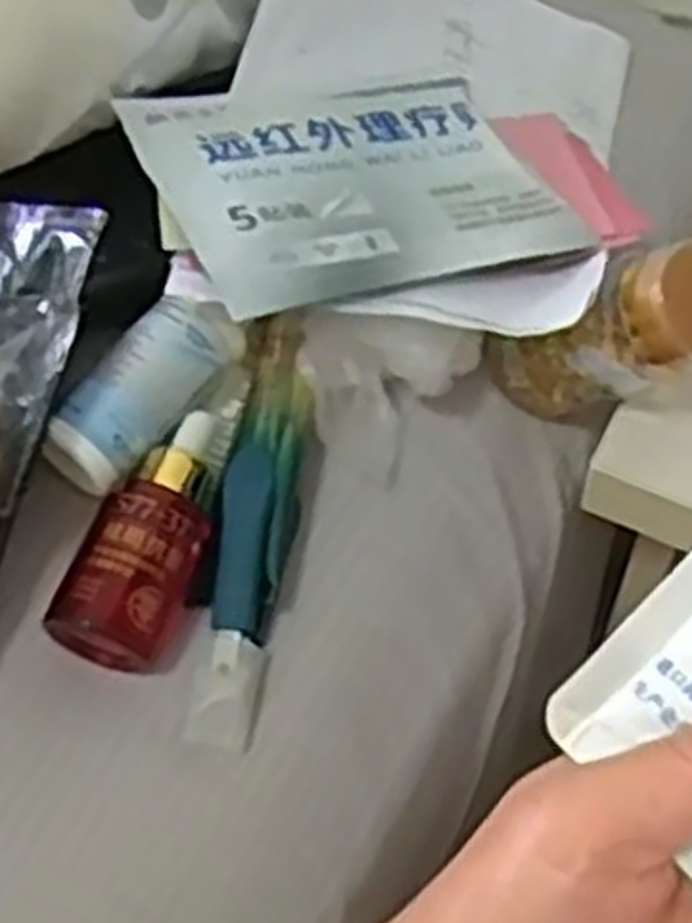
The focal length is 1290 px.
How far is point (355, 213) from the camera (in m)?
0.46
